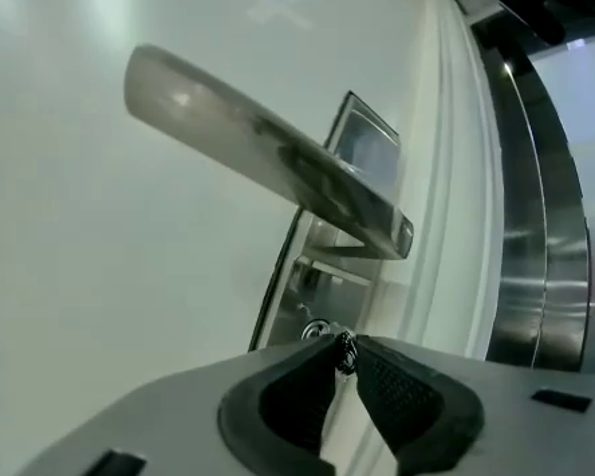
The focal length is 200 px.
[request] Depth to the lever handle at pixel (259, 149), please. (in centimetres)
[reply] 5.4 cm
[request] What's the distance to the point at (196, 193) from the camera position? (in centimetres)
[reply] 10.6 cm
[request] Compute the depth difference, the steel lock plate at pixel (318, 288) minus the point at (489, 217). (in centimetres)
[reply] -3.6 cm
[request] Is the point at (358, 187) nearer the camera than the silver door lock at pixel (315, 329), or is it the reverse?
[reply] the point at (358, 187)
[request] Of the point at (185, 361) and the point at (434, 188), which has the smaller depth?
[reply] the point at (185, 361)
